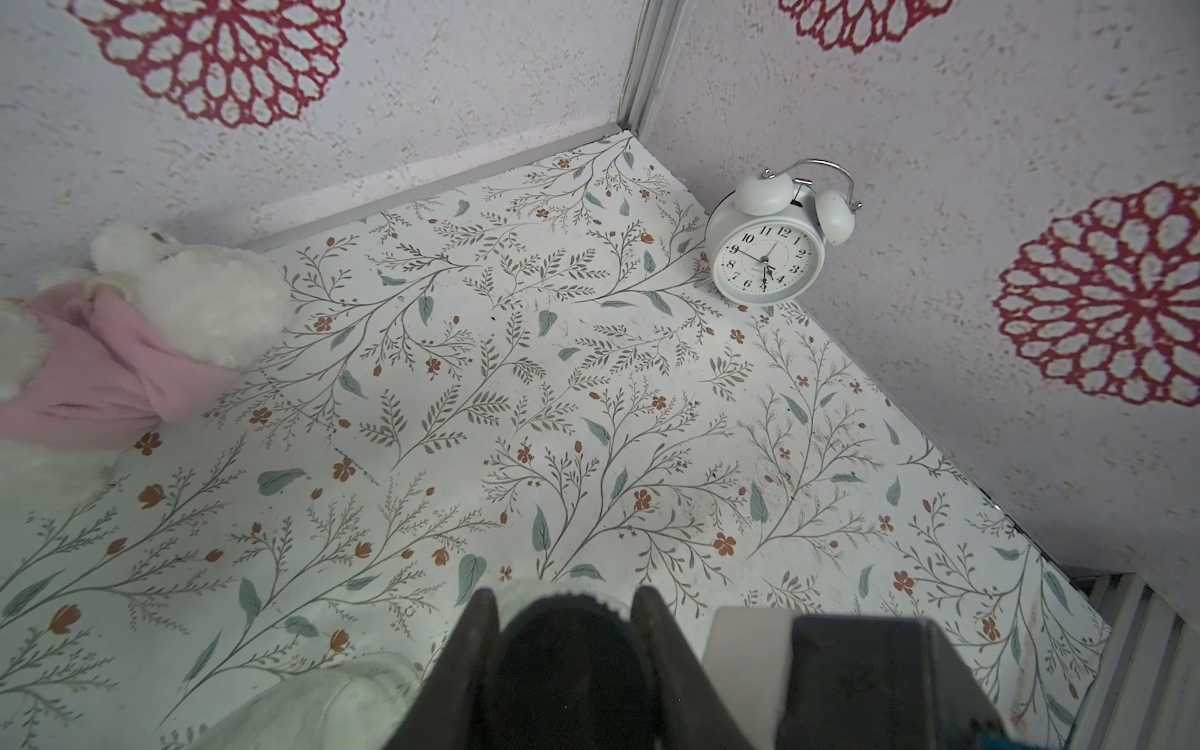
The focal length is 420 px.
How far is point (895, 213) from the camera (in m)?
0.43
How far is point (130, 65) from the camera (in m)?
0.30
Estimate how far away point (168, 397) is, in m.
0.26
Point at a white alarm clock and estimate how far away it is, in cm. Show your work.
Location: (772, 225)
Opposite edges: (734, 192), (823, 263)
Size in pixels = sqrt((823 - 734)**2 + (263 - 192)**2) = 114 px
Physical size ~ 10.7 cm
Distance = focal length * physical size / size in pixels = 420 * 10.7 / 114 = 39.4 cm
